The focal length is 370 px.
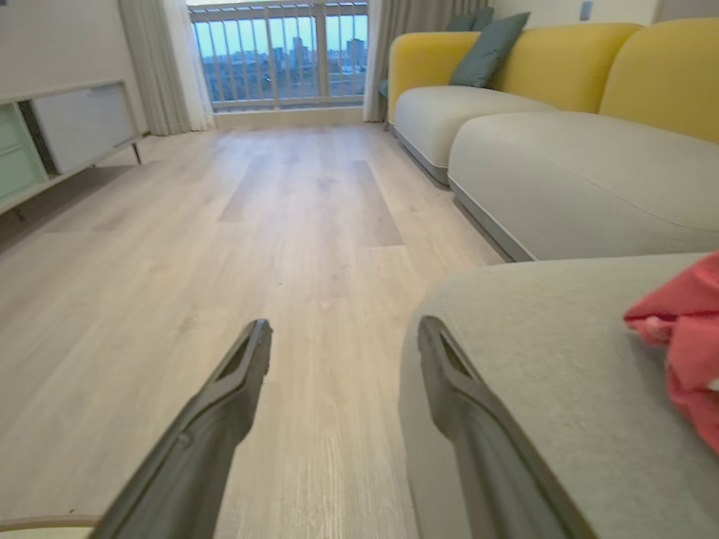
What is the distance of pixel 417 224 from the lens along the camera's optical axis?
58.93 inches

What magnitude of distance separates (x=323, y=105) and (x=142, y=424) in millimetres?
3690

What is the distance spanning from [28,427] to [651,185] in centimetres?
130.7

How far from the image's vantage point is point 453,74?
2.623 m

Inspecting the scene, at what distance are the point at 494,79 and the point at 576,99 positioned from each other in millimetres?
864

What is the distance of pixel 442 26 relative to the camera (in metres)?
3.353

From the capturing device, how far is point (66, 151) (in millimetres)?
1660

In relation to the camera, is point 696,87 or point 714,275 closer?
point 714,275

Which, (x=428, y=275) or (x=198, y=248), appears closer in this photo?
(x=428, y=275)

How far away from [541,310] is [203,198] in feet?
5.854

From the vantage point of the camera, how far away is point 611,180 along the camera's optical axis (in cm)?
78.5

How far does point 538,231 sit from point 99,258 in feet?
4.708

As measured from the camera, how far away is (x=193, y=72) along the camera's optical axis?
10.801 ft

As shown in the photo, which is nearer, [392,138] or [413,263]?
[413,263]

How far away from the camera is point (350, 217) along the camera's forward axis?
1578 millimetres

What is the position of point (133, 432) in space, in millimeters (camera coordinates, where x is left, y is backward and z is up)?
(432, -691, -313)

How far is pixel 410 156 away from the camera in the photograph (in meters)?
2.410

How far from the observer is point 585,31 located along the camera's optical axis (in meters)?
1.638

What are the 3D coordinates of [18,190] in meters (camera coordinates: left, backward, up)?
(1.369, -1.408, 0.318)

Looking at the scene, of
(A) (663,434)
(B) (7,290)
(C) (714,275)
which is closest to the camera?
(C) (714,275)

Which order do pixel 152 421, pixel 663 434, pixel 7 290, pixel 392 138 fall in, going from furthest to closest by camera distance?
1. pixel 392 138
2. pixel 7 290
3. pixel 152 421
4. pixel 663 434

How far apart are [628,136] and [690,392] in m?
1.062

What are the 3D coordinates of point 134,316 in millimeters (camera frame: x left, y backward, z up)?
(625, -1007, -132)
